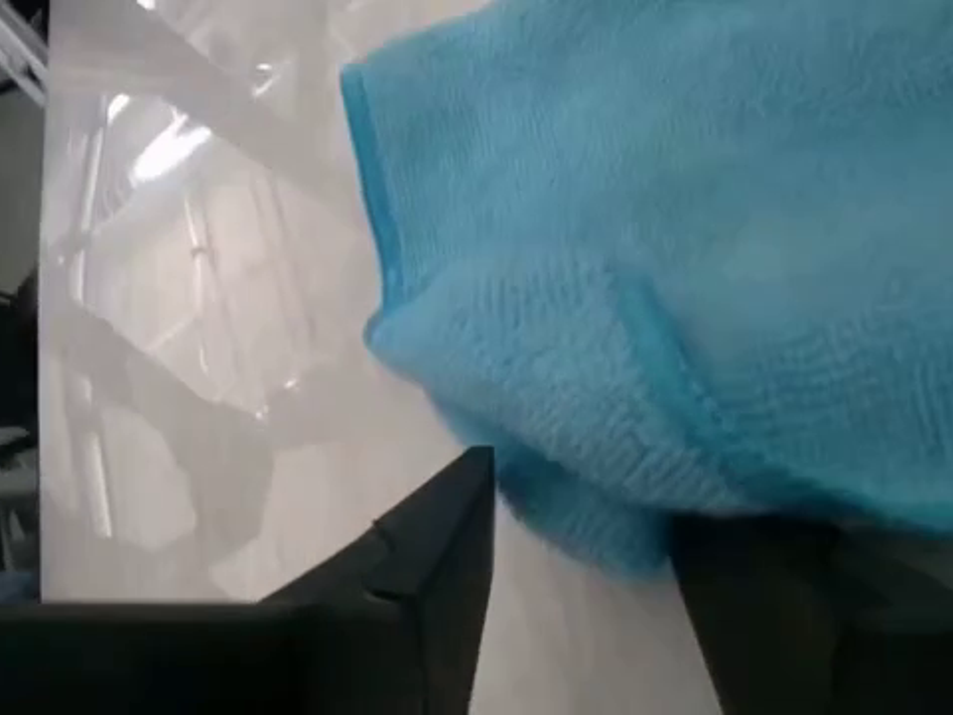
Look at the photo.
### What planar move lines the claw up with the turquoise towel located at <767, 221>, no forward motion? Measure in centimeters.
right: 3.0 centimetres, up: 4.0 centimetres

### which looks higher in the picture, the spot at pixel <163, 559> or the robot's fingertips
the robot's fingertips

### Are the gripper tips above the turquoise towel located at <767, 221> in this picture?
no

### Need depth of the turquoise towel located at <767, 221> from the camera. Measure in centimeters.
approximately 11.0 centimetres

